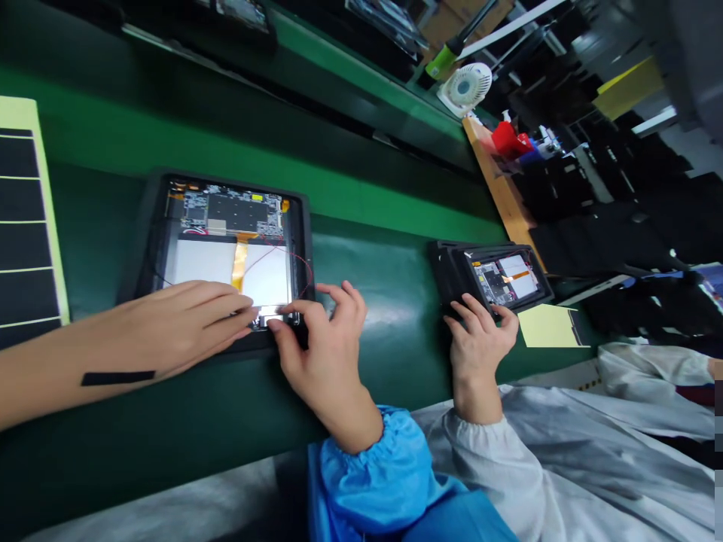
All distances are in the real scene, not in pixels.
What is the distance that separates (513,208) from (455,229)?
0.890 ft

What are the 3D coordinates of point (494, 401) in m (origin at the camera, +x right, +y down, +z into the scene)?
(0.183, 0.237, 0.324)

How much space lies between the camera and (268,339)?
24.0 centimetres

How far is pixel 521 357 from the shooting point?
0.454 meters

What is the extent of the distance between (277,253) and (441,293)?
28.2cm

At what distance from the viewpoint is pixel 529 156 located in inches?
33.49

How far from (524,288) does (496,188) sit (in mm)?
432

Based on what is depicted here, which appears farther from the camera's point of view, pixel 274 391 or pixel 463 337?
pixel 463 337

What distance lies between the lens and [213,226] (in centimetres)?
23.8

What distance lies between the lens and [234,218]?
25.1 cm

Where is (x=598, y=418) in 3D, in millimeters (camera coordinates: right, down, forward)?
(430, 355, 423)

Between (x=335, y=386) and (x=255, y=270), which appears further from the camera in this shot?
(x=255, y=270)

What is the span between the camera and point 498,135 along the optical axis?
2.478 ft

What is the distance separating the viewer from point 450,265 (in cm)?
38.9

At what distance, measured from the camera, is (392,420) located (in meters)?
0.241

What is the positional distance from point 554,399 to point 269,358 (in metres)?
0.627

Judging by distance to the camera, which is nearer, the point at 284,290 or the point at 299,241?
the point at 284,290

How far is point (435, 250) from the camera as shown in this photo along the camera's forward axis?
0.410m

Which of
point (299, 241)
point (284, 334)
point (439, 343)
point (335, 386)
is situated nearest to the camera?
point (335, 386)

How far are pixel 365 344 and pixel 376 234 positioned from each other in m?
0.217

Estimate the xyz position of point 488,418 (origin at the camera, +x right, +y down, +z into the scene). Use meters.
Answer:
(0.170, 0.260, 0.315)

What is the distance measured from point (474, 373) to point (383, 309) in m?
0.175

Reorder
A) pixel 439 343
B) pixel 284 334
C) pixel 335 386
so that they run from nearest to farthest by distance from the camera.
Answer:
pixel 335 386
pixel 284 334
pixel 439 343
